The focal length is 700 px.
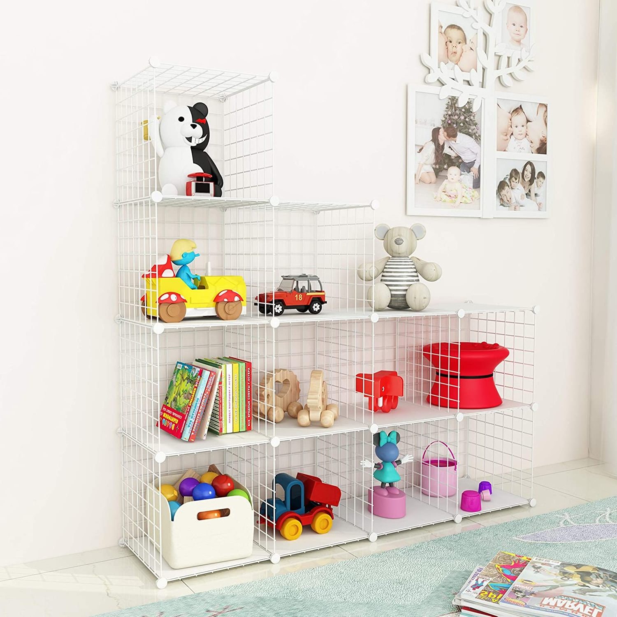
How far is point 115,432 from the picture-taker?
250 centimetres

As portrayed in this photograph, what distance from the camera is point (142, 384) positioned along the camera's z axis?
2.52m

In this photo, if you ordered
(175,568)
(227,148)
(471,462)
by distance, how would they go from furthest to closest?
1. (471,462)
2. (227,148)
3. (175,568)

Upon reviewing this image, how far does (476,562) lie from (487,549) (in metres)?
0.13

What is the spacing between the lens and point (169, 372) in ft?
8.46

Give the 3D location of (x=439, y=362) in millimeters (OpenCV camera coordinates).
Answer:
(537, 221, 2875)

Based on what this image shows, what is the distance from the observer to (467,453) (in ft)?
10.8

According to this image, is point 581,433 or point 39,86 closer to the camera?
point 39,86

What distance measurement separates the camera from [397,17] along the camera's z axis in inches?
116

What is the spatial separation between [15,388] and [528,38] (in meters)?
2.72

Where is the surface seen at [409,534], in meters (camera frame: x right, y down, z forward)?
(0.38, 0.85, 2.63)

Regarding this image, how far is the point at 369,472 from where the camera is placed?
9.86ft

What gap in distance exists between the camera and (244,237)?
269 centimetres

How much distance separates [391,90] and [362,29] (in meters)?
0.27

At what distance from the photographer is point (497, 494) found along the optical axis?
3.05m

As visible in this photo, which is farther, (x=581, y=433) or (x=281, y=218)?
(x=581, y=433)

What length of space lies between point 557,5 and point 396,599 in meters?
2.85

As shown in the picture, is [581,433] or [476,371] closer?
[476,371]

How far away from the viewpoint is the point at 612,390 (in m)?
3.46

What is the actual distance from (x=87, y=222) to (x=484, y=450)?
208 centimetres

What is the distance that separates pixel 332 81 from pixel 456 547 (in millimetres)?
1840

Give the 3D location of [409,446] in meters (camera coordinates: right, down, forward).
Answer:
(0.45, 0.61, 3.12)

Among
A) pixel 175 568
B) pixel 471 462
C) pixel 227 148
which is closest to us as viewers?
pixel 175 568
